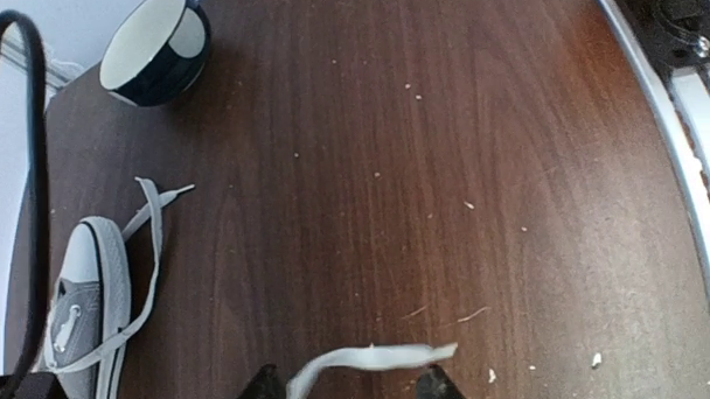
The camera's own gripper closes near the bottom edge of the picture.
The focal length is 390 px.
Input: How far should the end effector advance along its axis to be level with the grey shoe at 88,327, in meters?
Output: Around 0.105 m forward.
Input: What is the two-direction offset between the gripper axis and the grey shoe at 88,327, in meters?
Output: The gripper should go 0.195 m to the left and 0.110 m down.
